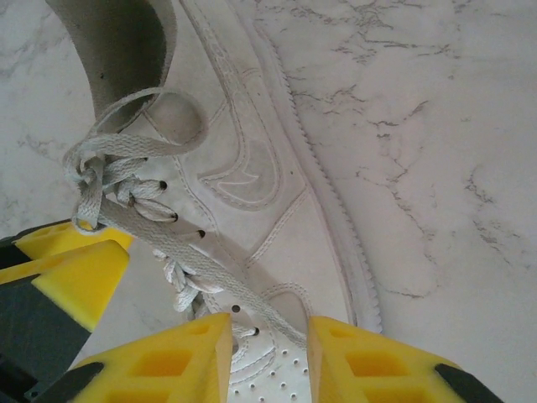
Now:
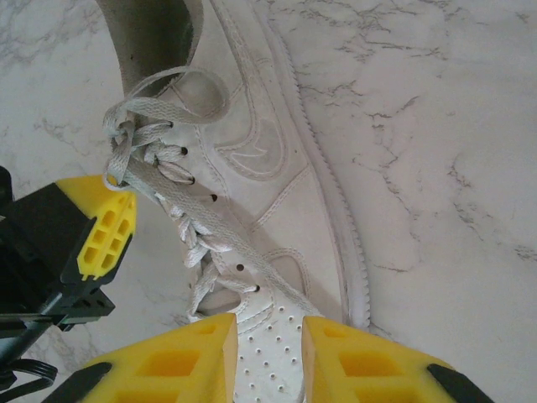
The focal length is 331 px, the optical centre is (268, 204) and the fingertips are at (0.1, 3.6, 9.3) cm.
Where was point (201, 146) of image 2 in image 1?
[182, 178]
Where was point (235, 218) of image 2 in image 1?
[226, 254]
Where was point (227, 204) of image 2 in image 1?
[217, 239]
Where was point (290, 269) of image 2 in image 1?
[293, 308]
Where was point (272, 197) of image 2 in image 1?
[267, 228]
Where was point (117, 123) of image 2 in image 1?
[81, 163]
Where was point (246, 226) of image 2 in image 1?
[239, 262]
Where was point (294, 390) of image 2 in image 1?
out of view
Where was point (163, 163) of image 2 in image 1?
[139, 201]
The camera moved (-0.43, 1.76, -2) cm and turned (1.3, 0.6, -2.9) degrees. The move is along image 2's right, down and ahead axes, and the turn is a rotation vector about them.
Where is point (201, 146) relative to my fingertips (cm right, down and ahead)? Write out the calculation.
Same point in image 1: (182, 178)
Lens distortion: small
Without the rotation = (182, 178) rotated by (-1.3, -0.6, 2.9) degrees = (180, 181)
Disparity in y = 181 − 146 = 35 px
Pixels from centre = 181 − 204 = -23 px
Depth = (focal length × move down − pixels from centre × move ahead) / disparity = (331 × 1.76 − (-23) × (-2)) / 35 = (582.56 − 46) / 35 = 536.56 / 35 = 15.3 cm
Right of the camera = (x − centre x) × depth / focal length = (201 − 268) × 15.3 / 331 = -3.1 cm
Down from the camera = (y − centre y) × depth / focal length = (146 − 204) × 15.3 / 331 = -2.7 cm
Offset = (right, down, depth) − fingertips = (-3.1, -2.7, 15.3) − (0.1, 3.6, 9.3) = (-3.2, -6.3, 6.0) cm
Between the fingers? no
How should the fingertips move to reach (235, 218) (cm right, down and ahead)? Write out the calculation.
Same point in image 1: (226, 254)
Lens distortion: small
Without the rotation = (226, 254) rotated by (-1.3, -0.6, 2.9) degrees = (220, 259)
Disparity in y = 259 − 218 = 41 px
Pixels from centre = 259 − 204 = 55 px
Depth = (focal length × move down − pixels from centre × move ahead) / disparity = (331 × 1.76 − 55 × (-2)) / 41 = (582.56 − (-110)) / 41 = 692.56 / 41 = 16.9 cm
Right of the camera = (x − centre x) × depth / focal length = (235 − 268) × 16.9 / 331 = -1.7 cm
Down from the camera = (y − centre y) × depth / focal length = (218 − 204) × 16.9 / 331 = 0.7 cm
Offset = (right, down, depth) − fingertips = (-1.7, 0.7, 16.9) − (0.1, 3.6, 9.3) = (-1.8, -2.9, 7.6) cm
Between the fingers? no
